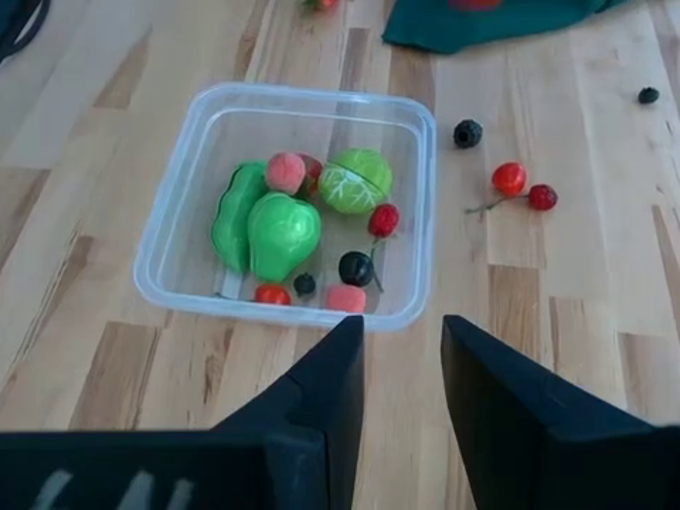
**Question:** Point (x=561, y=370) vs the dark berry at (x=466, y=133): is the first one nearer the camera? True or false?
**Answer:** True.

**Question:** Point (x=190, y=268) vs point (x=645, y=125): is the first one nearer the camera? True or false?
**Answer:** True.

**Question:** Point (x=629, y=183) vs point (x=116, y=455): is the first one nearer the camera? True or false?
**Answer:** False.

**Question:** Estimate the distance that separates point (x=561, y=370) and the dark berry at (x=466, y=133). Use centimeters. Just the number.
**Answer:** 20.0

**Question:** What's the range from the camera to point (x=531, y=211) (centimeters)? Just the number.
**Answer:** 36.3

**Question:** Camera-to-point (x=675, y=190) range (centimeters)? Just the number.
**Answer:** 37.1

